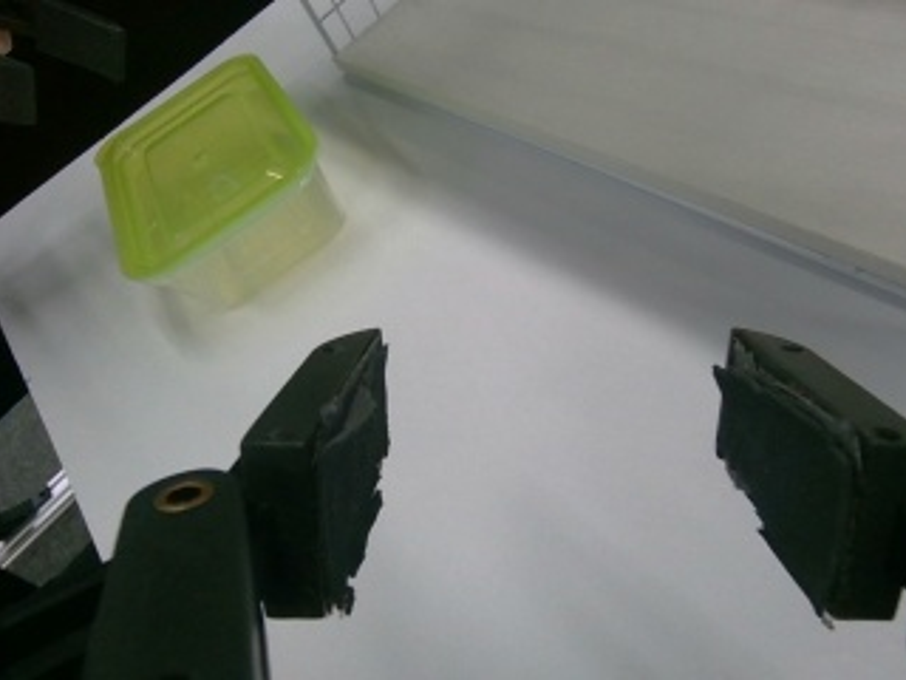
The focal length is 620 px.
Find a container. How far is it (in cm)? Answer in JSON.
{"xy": [219, 177], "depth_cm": 30.6}
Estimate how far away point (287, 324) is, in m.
0.298
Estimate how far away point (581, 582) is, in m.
0.192
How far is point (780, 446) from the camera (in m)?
0.086
